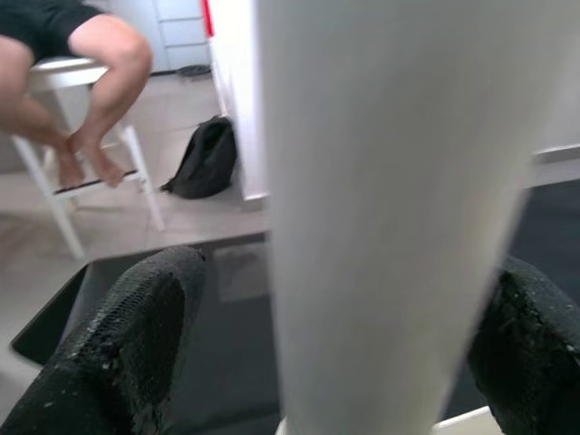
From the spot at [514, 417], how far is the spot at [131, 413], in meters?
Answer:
0.071
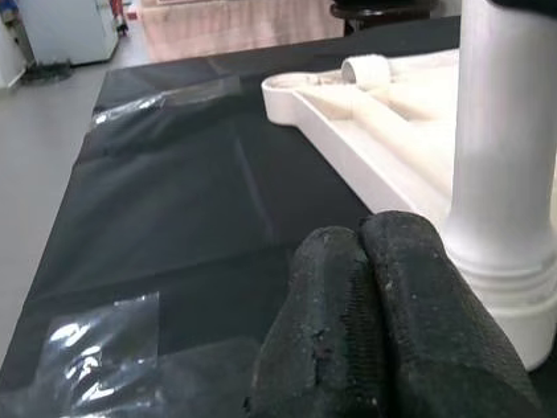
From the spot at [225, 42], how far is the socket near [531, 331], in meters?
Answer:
1.206
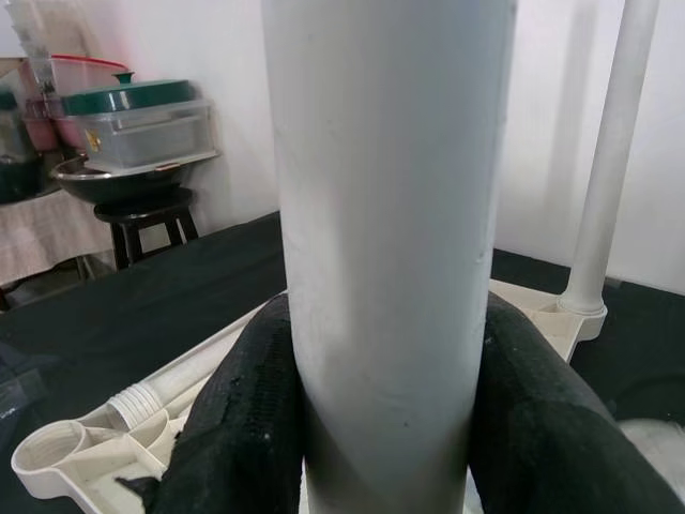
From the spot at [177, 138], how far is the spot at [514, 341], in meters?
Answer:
1.056
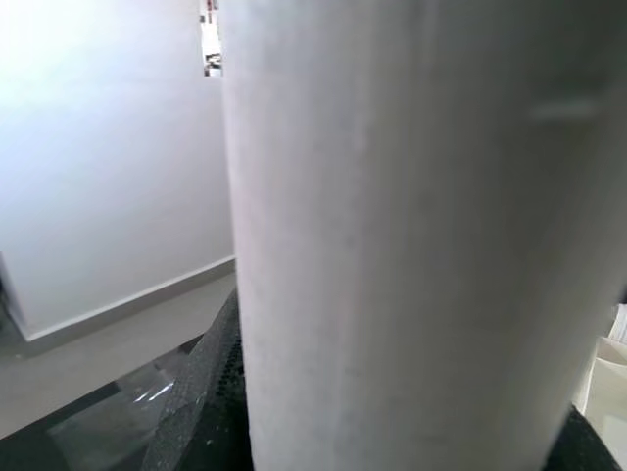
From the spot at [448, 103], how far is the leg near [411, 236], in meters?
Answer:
0.018
